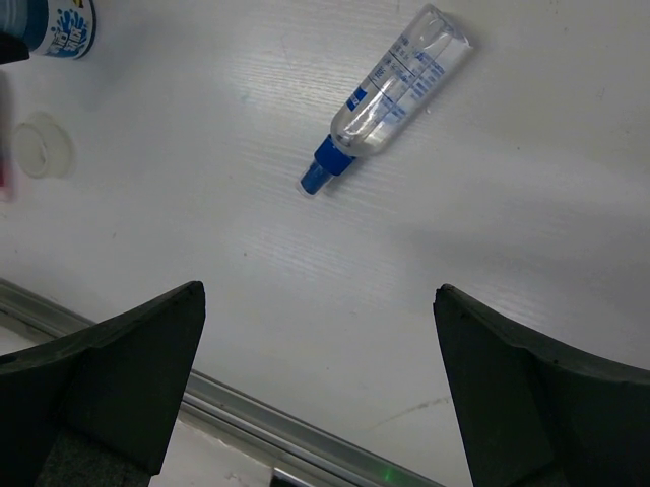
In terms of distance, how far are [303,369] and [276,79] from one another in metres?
0.227

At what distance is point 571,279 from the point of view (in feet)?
0.777

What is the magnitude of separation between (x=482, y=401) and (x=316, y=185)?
183 mm

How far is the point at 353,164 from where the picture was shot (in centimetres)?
26.9

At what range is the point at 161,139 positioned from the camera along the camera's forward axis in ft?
1.062

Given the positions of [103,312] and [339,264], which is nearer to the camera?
[339,264]

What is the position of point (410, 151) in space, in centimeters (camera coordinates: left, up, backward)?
(-4.9, 5.7, -25.3)

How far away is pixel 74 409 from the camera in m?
0.076

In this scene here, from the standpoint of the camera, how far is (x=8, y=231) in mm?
438

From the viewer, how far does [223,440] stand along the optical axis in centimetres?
39.0

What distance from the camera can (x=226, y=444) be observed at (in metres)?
0.387

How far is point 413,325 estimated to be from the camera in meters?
0.284

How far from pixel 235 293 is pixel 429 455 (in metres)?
0.202

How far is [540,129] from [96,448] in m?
0.242

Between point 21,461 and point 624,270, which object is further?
point 624,270

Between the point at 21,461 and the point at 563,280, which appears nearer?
the point at 21,461

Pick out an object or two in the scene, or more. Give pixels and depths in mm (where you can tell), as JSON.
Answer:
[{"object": "clear-blue tube", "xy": [391, 96]}, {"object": "metal rail", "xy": [255, 427], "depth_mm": 376}]

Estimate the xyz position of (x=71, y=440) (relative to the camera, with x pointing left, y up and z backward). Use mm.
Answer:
(50, -38, -75)
